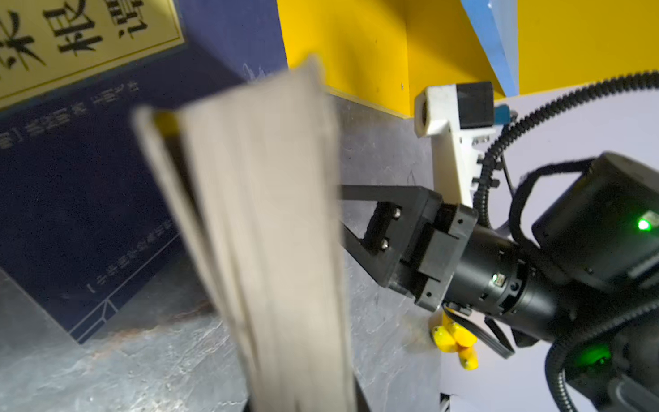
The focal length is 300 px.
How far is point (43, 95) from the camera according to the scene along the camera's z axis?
0.311 ft

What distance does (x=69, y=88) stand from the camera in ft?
0.332

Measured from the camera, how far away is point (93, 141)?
0.367 ft

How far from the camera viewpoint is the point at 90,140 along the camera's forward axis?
0.363ft

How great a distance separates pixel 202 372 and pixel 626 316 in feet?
0.823

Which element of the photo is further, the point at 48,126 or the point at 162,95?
the point at 162,95

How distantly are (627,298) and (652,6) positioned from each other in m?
0.312

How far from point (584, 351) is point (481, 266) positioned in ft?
0.262

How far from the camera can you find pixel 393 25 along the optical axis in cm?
41.4

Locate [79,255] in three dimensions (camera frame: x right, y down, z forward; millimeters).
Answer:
(-102, 19, 113)

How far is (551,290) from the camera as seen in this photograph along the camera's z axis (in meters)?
0.217

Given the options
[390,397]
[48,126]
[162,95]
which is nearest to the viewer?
[48,126]

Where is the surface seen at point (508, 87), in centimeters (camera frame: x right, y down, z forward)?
(19.4, -12.1, 35.3)

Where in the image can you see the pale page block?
(273,244)

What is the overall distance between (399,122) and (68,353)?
442 mm

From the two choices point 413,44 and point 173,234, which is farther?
point 413,44

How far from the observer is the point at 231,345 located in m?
0.194

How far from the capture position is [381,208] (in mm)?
231
